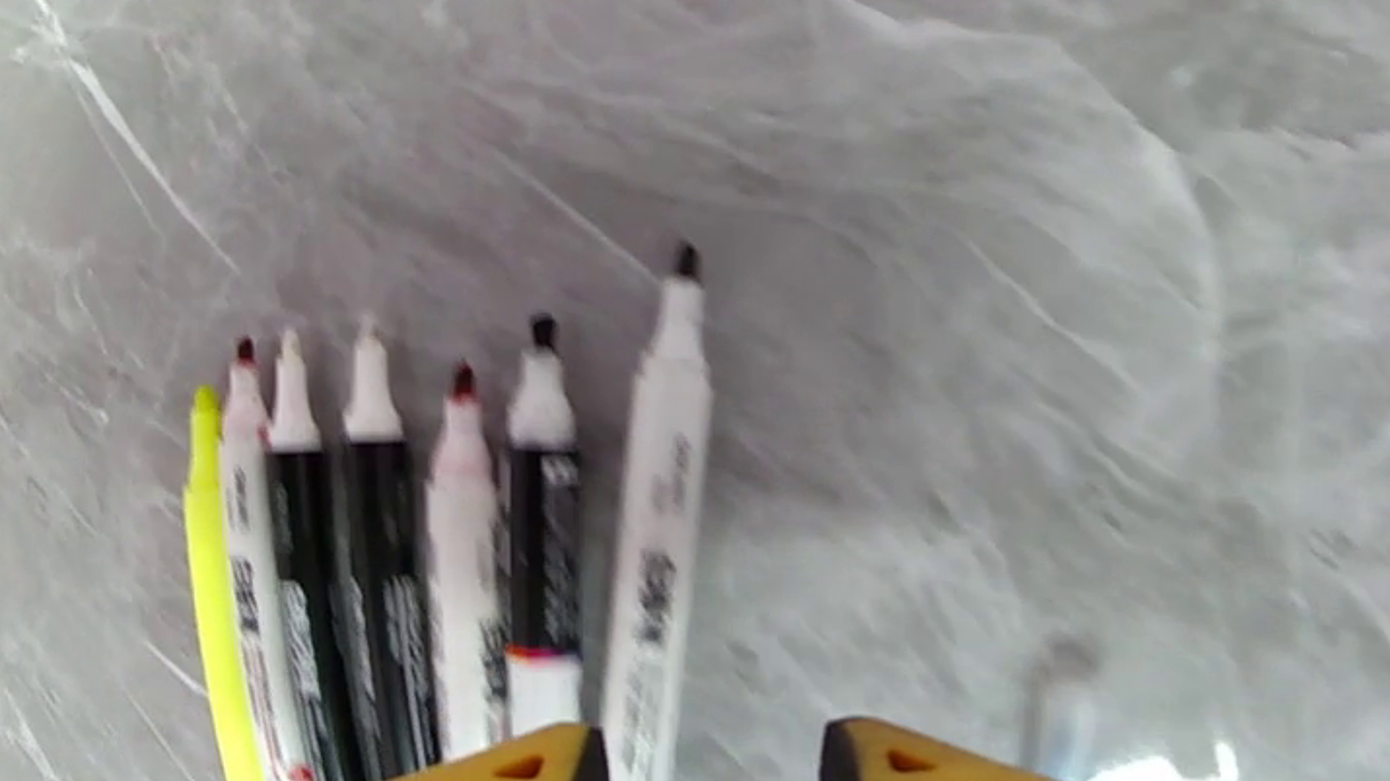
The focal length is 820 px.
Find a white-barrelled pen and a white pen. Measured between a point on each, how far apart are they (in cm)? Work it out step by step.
White-barrelled pen: at (243, 422), depth ≈ 16.5 cm
White pen: at (671, 407), depth ≈ 15.7 cm
Difference in the image plane ≈ 10.2 cm
Depth difference = 16.5 - 15.7 = 0.8 cm
Total distance = √(difference in the image plane² + depth difference²) = √(10.2² + 0.8²) = 10.2 cm
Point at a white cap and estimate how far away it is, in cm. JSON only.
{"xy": [292, 434], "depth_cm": 16.3}
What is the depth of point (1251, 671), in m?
0.148
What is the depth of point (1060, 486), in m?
0.157
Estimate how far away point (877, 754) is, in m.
0.077
